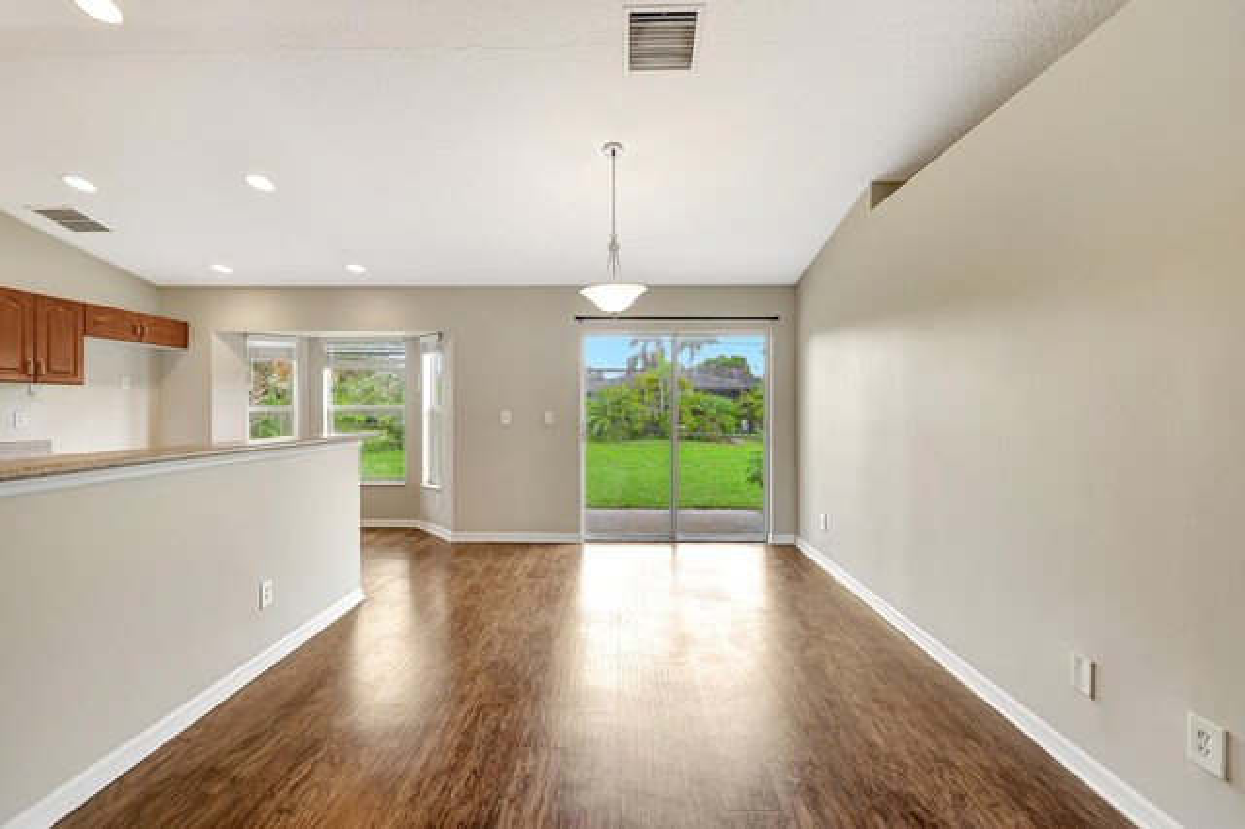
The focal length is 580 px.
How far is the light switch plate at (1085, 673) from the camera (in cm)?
199.4
